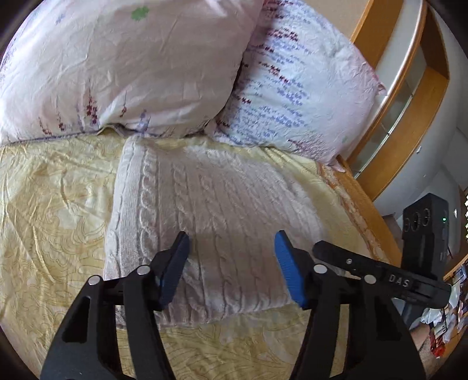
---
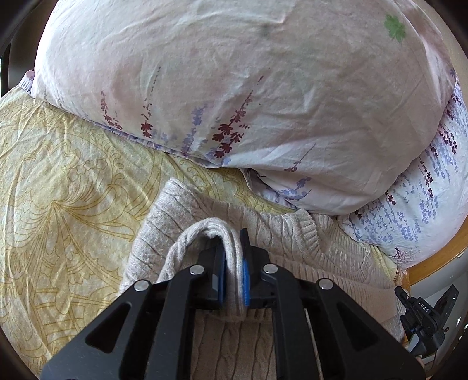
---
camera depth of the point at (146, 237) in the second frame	95mm
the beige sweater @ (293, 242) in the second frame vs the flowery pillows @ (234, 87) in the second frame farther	The beige sweater
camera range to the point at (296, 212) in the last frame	192mm
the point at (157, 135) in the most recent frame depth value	132mm
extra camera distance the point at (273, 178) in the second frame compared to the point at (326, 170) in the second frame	31mm
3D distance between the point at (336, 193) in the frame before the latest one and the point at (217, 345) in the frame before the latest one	415mm
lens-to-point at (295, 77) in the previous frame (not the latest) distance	285mm
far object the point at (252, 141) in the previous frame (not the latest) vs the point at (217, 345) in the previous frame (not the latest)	The point at (252, 141) in the previous frame (not the latest)
